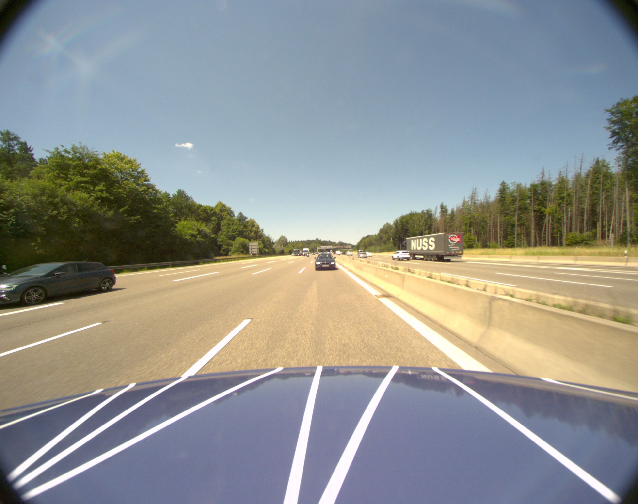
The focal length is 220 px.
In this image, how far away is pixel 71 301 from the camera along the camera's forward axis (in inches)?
353

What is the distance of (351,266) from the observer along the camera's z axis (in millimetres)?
18894

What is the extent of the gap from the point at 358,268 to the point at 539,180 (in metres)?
89.3

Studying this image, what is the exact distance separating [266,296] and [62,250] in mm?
25500

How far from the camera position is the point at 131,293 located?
405 inches

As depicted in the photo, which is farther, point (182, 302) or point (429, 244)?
point (429, 244)

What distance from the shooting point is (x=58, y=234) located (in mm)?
20242

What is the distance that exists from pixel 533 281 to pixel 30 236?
35.7 meters

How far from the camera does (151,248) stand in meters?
31.7

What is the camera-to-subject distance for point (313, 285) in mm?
11267

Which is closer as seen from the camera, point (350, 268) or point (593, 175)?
point (350, 268)

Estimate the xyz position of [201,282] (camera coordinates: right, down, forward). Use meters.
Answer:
(-7.20, 1.72, 13.62)

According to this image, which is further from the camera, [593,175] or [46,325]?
[593,175]

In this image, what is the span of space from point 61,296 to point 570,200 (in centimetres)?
9311

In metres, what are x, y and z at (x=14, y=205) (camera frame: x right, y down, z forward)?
(-24.29, -3.89, 17.81)

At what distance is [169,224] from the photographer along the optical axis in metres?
34.6

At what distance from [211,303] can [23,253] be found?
23.2 meters

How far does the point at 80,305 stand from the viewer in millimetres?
8133

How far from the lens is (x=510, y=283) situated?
11270 millimetres

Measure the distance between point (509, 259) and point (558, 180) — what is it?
53.1 metres

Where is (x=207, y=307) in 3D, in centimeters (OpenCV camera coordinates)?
(-360, 169, 719)

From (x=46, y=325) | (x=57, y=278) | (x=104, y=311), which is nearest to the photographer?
(x=46, y=325)

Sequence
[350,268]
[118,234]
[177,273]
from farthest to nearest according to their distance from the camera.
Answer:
1. [118,234]
2. [177,273]
3. [350,268]
